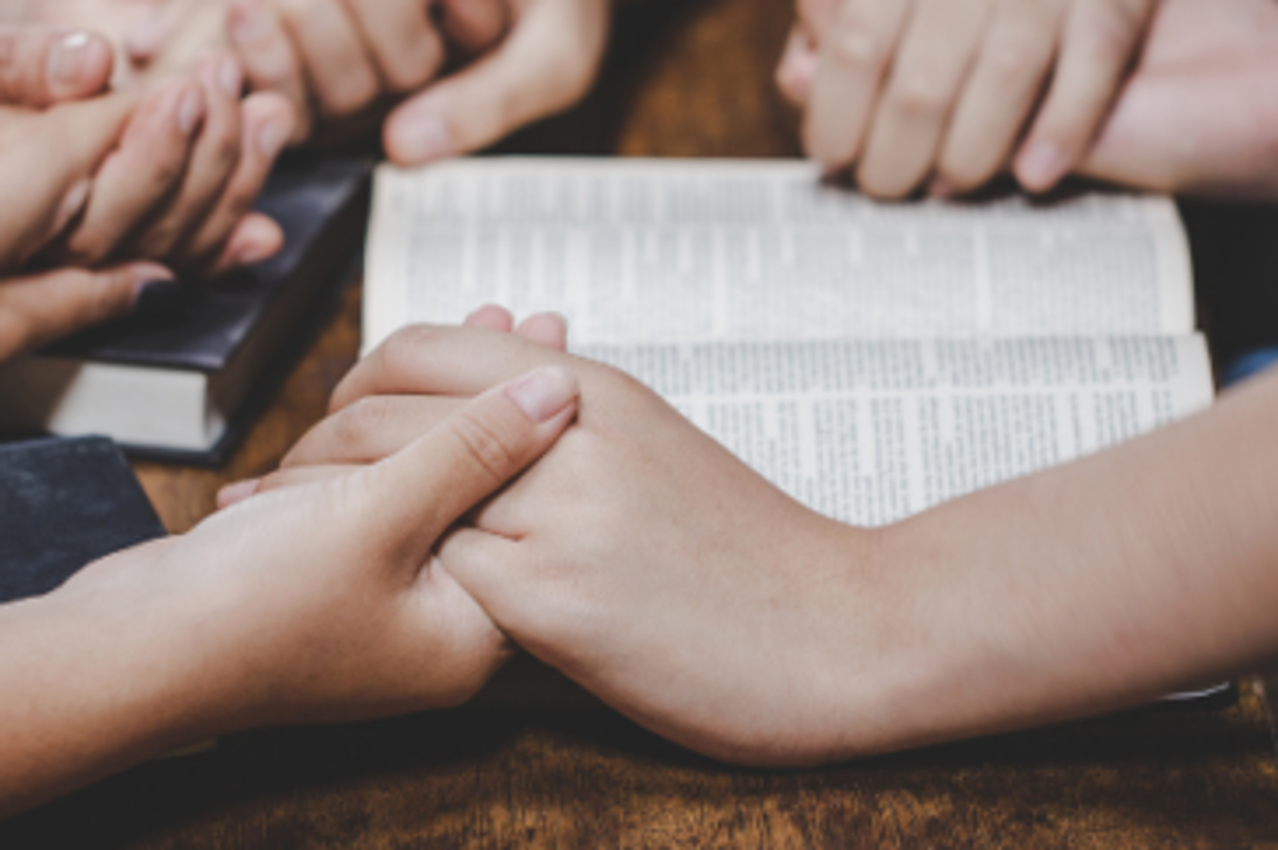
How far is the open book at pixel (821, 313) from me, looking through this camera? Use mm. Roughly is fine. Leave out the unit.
561
